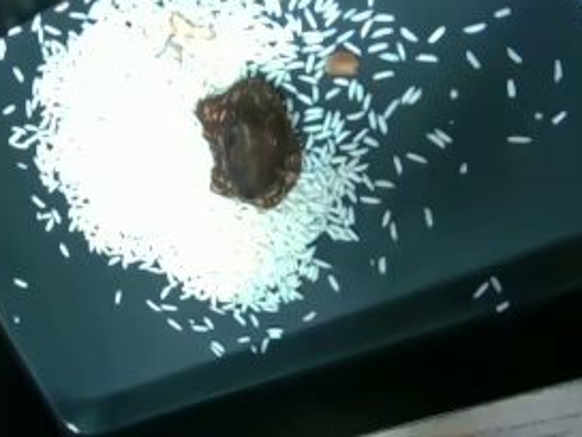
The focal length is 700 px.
**Is it more than 10 cm from the camera to the spot at pixel 48,193? (yes/no)**
Yes.

**Quick check: how far is the spot at pixel 131,155 from the spot at pixel 576,388? No need to be exact. Reply in plain English.**
19 cm or so.

**Is it the spot at pixel 533,1 or the spot at pixel 576,388 that's farther from the camera? Reply in plain English.**
My answer is the spot at pixel 576,388.

**What's the camera's distance to the spot at pixel 131,155? No need to be exact. Reply in plain English.**
It's 26 cm away.

**Camera distance of the spot at pixel 144,80? No need to be exact. Reply in plain English.**
I'd say 25 cm.

**What's the distance to the spot at pixel 142,84 from the camera position? No need to be exact. Reply in plain English.**
I'd say 25 cm.

